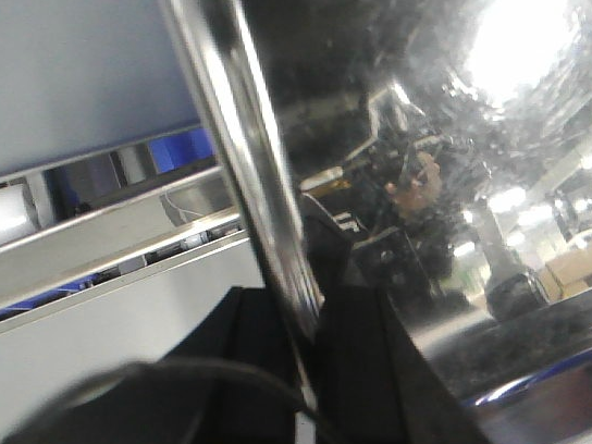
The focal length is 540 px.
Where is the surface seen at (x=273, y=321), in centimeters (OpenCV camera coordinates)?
(-0.4, 1.8, 9.9)

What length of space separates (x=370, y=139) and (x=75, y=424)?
0.11 m

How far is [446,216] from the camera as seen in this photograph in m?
0.17

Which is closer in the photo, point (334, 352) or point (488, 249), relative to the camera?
point (334, 352)

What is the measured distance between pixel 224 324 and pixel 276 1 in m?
0.08

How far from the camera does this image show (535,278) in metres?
0.18

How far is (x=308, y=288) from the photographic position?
106 millimetres

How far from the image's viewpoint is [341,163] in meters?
0.15

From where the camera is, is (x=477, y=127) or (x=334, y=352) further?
(x=477, y=127)

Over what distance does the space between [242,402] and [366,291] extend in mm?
39

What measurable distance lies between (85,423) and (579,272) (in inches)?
6.92

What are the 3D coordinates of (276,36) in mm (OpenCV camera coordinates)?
(-5, -46, 133)

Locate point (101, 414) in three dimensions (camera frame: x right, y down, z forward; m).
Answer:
(-0.024, 0.023, 0.066)

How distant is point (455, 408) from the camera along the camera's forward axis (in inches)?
3.01

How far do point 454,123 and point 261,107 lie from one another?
0.193ft

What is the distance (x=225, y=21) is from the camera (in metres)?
0.13

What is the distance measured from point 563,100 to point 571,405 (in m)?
0.10

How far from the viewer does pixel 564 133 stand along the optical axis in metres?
0.17

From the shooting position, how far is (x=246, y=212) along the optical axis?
11.5 centimetres

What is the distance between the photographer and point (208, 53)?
0.431ft

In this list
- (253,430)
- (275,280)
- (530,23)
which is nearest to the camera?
(253,430)

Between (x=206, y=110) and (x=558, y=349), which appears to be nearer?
(x=206, y=110)

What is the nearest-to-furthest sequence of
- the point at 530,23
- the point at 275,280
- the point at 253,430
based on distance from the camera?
the point at 253,430 < the point at 275,280 < the point at 530,23
